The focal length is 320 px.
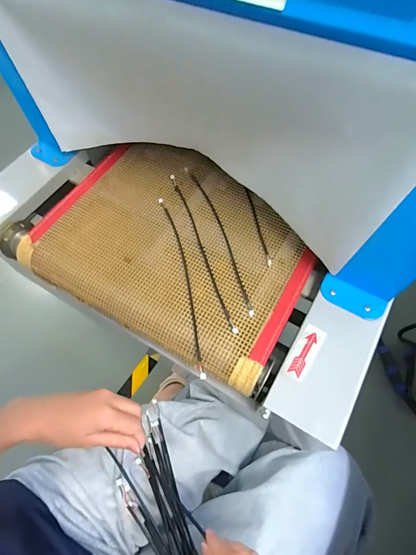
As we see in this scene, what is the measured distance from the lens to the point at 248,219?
49.1 centimetres

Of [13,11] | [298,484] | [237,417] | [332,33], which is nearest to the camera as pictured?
[332,33]

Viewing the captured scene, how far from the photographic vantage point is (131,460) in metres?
0.412

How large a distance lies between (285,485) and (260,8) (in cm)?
49.0

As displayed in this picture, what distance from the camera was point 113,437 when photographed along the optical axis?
0.328m

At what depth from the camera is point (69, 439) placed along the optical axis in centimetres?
31.5

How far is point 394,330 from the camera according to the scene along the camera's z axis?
0.997 metres

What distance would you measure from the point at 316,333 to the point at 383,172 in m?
0.195

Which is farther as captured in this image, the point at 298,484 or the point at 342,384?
the point at 298,484

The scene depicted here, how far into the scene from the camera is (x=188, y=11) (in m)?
0.238

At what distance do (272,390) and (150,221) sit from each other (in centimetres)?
29.9

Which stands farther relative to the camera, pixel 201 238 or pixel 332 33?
pixel 201 238

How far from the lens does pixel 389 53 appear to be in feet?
0.633

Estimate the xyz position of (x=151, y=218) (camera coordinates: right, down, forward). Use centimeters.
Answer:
(-8.8, -9.2, 49.5)

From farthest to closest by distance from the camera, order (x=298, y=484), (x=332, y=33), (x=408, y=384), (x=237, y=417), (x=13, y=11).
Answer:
(x=408, y=384) > (x=237, y=417) > (x=298, y=484) > (x=13, y=11) > (x=332, y=33)

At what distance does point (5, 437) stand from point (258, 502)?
30.2 centimetres

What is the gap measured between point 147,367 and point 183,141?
0.758 m

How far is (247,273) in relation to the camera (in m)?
0.443

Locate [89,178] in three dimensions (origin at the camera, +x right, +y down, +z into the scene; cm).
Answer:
(-20.1, -16.8, 54.1)

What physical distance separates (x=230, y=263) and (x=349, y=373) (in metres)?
0.205

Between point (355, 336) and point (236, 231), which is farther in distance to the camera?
point (236, 231)

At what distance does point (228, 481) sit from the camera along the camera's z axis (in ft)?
1.606

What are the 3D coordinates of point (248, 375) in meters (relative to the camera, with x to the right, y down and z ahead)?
(0.047, 0.115, 0.375)
